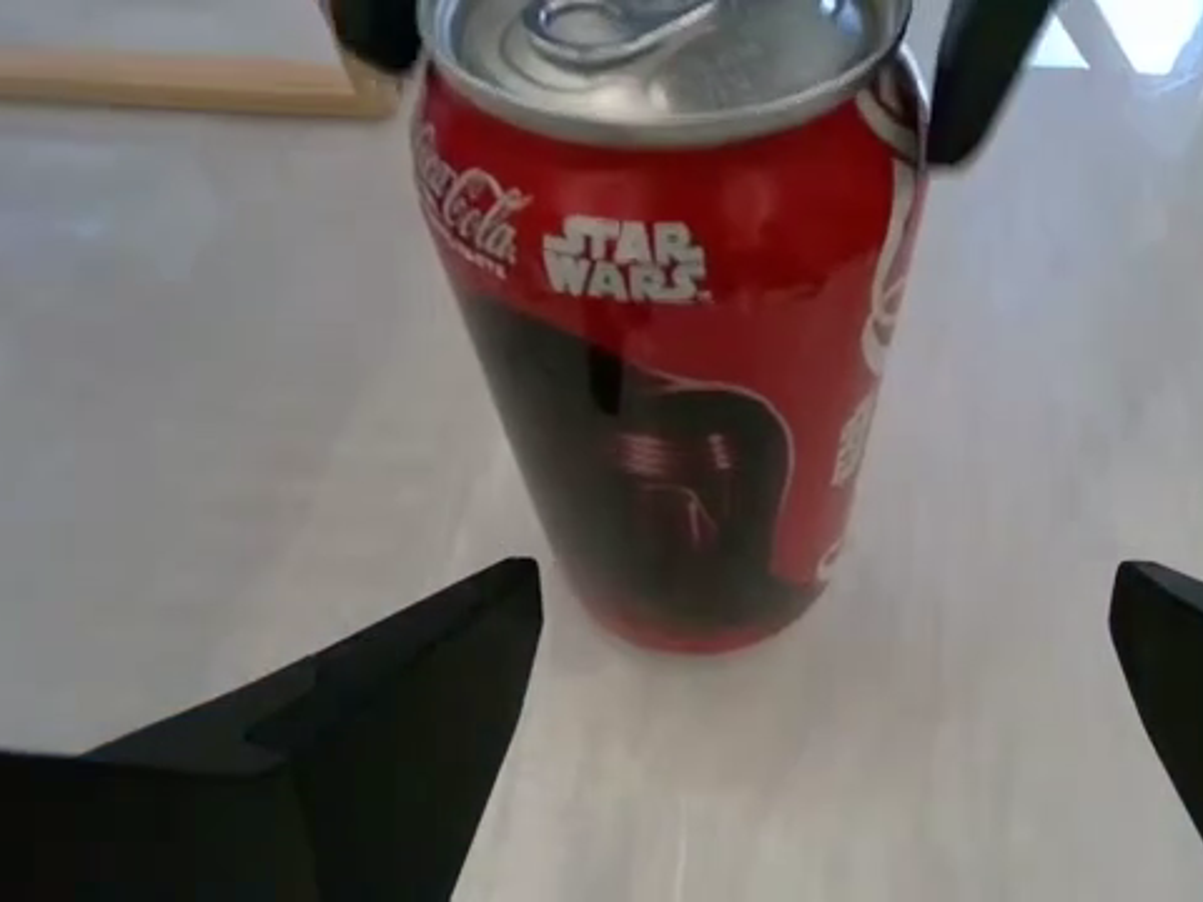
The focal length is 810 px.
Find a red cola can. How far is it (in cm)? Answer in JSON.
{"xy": [670, 149], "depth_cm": 8.4}
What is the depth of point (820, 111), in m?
0.09
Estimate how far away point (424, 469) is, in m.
0.20
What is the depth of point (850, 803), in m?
0.16
